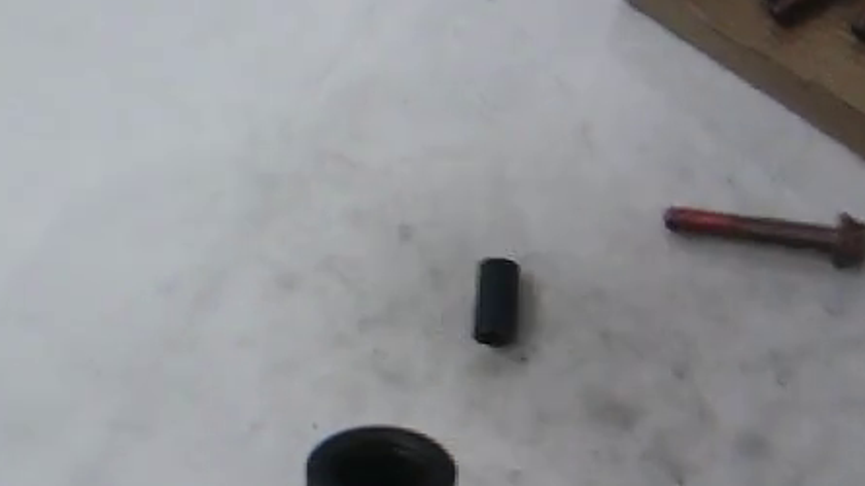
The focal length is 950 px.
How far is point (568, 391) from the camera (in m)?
0.385
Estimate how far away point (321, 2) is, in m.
0.527
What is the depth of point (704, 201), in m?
0.392
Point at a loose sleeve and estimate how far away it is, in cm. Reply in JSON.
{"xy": [498, 304], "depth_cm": 39.5}
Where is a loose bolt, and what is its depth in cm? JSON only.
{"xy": [766, 234], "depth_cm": 36.6}
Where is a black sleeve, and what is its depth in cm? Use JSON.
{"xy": [376, 477], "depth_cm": 11.4}
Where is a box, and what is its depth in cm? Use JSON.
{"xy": [751, 57], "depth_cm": 38.0}
